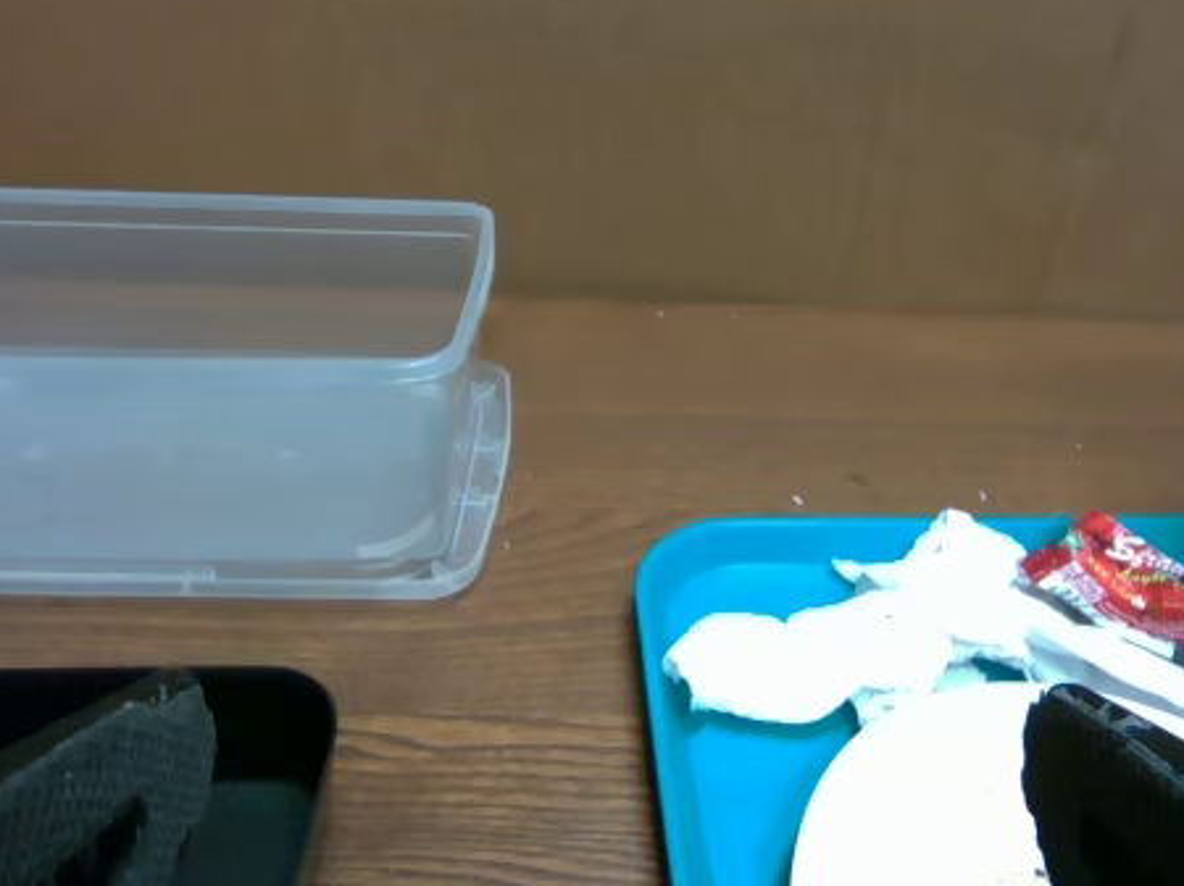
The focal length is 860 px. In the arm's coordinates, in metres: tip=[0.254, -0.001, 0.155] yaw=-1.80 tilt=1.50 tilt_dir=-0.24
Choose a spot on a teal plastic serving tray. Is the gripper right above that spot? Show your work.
Teal plastic serving tray: at (740, 769)
Spot straight below the gripper: below the picture
Offset right in the picture ≈ 0.049 m
Offset up in the picture ≈ 0.118 m
Picture right, in the arm's axes = (cos(yaw), sin(yaw)) = (cos(-1.80), sin(-1.80)) = (-0.227, -0.974)
Picture up, in the arm's axes = (-sin(yaw), cos(yaw)) = (0.974, -0.227)
Move = offset right · picture right + offset up · picture up = 0.049 · (-0.227, -0.974) + 0.118 · (0.974, -0.227) = (0.104, -0.075) m
Goal = tip + move = (0.254, -0.001) + (0.104, -0.075) = (0.358, -0.076) m
Distance to move = √(0.104² + (-0.075)²) = 0.128 m
Lined up (within 0.02 m)? 0.128 ≥ 0.02, so no
